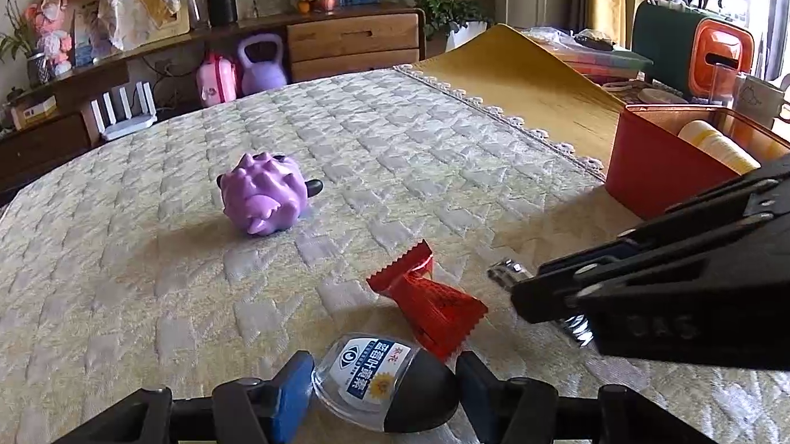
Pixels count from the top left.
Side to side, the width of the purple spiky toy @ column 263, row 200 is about 5.1 centimetres.
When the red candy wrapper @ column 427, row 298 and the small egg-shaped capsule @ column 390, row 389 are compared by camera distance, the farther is the red candy wrapper.
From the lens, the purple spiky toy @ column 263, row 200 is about 22.9 centimetres away.
